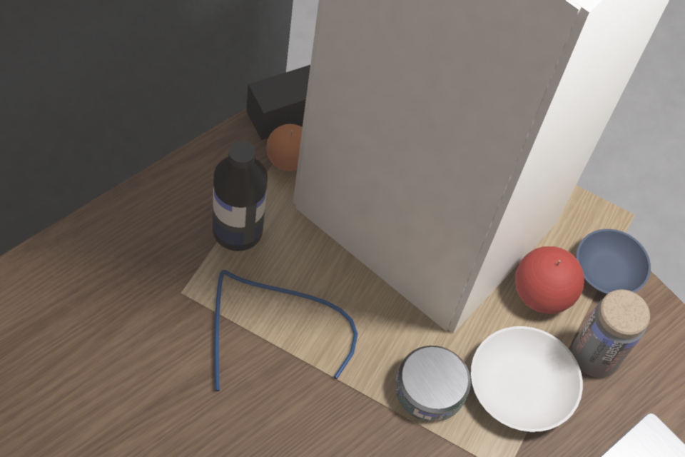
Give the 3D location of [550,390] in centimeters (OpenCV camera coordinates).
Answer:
(24.8, 19.3, 144.0)

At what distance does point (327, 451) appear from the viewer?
137.9cm

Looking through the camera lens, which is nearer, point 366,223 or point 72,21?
point 366,223

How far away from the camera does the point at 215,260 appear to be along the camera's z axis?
148.6cm

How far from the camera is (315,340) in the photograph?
1.446 metres

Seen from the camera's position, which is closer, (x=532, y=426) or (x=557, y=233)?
(x=532, y=426)

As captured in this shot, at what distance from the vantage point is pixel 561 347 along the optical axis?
1447 mm

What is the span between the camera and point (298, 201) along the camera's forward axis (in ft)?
4.974

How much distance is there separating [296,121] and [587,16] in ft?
2.209

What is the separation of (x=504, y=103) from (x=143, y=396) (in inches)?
22.27

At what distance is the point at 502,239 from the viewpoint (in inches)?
51.80

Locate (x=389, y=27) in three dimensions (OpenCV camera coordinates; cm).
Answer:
(4.4, -19.1, 114.6)

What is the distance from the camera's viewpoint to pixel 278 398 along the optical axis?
55.35 inches

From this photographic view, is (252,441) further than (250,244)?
No

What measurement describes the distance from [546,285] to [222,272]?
1.282 ft

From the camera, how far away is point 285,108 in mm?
1543

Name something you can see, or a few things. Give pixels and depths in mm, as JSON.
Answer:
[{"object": "block", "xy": [277, 101], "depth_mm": 1541}]

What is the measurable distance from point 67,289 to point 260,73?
71.1cm
